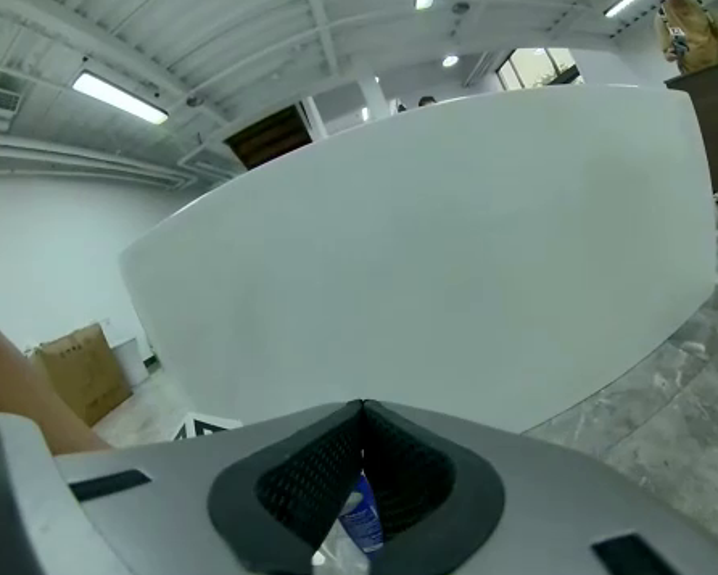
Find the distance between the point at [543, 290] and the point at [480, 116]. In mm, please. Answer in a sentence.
From the point at [543, 290] to the point at [480, 116] it is 271mm.
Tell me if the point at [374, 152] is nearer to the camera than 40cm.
yes
